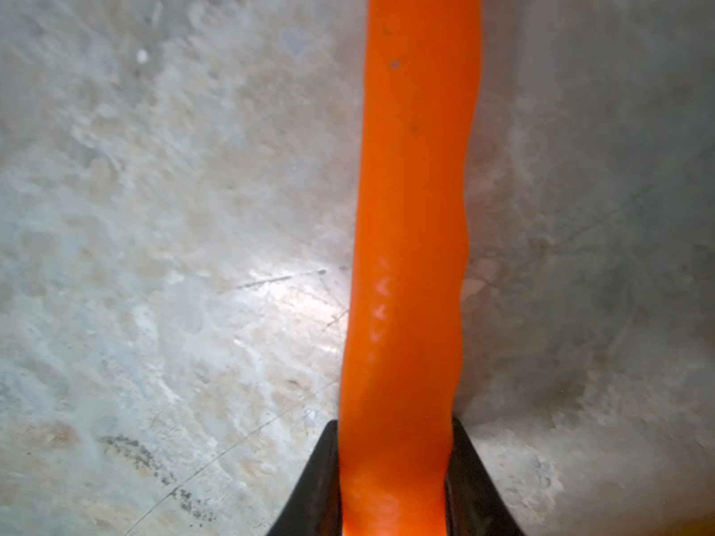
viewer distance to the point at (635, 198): 57 millimetres.
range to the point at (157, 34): 67 millimetres.
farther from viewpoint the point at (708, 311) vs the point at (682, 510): The point at (682, 510).
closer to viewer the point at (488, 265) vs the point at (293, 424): The point at (488, 265).
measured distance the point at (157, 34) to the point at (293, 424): 105 millimetres.
